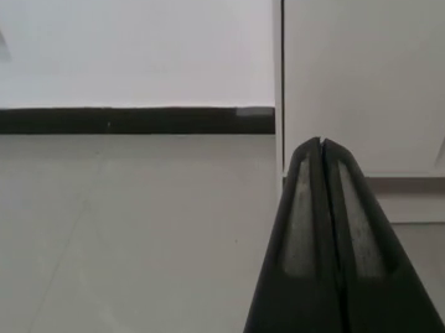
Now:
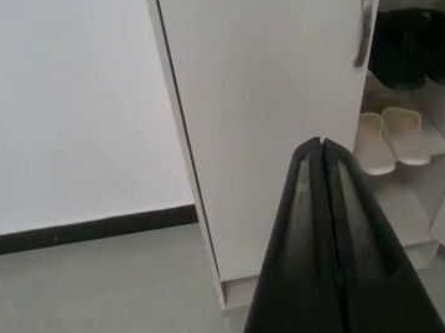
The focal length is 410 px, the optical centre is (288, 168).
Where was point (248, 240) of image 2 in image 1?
[332, 109]
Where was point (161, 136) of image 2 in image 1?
[240, 3]
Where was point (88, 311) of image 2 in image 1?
[129, 201]
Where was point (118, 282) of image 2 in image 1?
[166, 178]
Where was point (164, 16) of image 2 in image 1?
out of view
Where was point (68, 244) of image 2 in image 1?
[121, 135]
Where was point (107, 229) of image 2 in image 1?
[164, 123]
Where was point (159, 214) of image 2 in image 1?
[222, 114]
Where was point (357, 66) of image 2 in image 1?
out of view
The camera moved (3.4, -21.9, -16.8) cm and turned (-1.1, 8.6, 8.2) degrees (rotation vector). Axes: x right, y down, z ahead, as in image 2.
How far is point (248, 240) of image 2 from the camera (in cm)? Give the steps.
Same point in image 1: (332, 109)
Lens distortion: small
Corrected for the turn = (332, 109) rotated by (1.1, -8.6, -8.2) degrees = (261, 100)
Disparity in y = 100 - 240 = -140 px
Pixels from centre = 100 - 168 = -68 px
Depth = (focal length * move down - pixels from centre * move ahead) / disparity = (410 * (-21.9) - (-68) * (-16.8)) / (-140) = (-8979 - 1142.4) / (-140) = -10121.4 / (-140) = 72.3 cm
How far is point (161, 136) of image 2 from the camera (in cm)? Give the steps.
Same point in image 1: (240, 3)
Lens distortion: small
Corrected for the turn = (240, 3) rotated by (1.1, -8.6, -8.2) degrees = (151, 1)
Disparity in y = 1 - 136 = -135 px
Pixels from centre = 1 - 168 = -167 px
Depth = (focal length * move down - pixels from centre * move ahead) / disparity = (410 * (-21.9) - (-167) * (-16.8)) / (-135) = (-8979 - 2805.6) / (-135) = -11784.6 / (-135) = 87.3 cm
